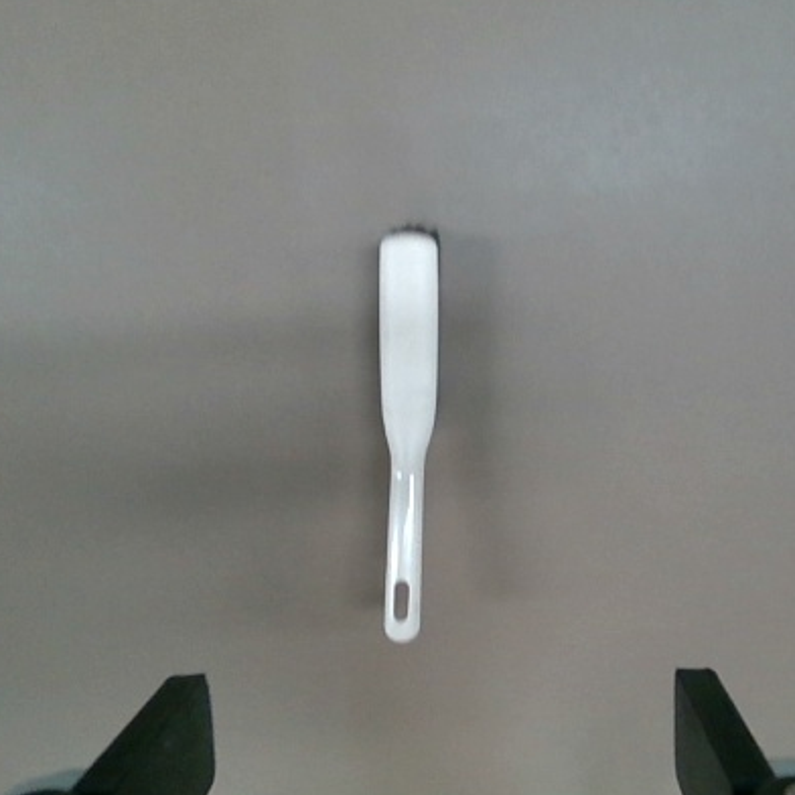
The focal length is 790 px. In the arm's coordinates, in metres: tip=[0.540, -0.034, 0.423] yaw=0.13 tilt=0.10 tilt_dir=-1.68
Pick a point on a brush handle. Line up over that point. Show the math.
Brush handle: pixel (406, 481)
Spot straight below the gripper: (488, 358)
Gap right in the image ~ -0.059 m
Gap up in the image ~ -0.082 m
Image right, in the arm's axes = (cos(yaw), sin(yaw)) = (cos(0.13), sin(0.13)) = (0.992, 0.130)
Image up, in the arm's axes = (-sin(yaw), cos(yaw)) = (-0.130, 0.992)
Move = gap right * image right + gap up * image up = -0.059 * (0.992, 0.130) + (-0.082) * (-0.130, 0.992) = (-0.048, -0.089) m
New position = tip + move = (0.540, -0.034) + (-0.048, -0.089) = (0.492, -0.123) m
Length of the move = sqrt((-0.048)**2 + (-0.089)**2) = 0.101 m
Already lined up (within 0.02 m)? 0.101 >= 0.02, so no
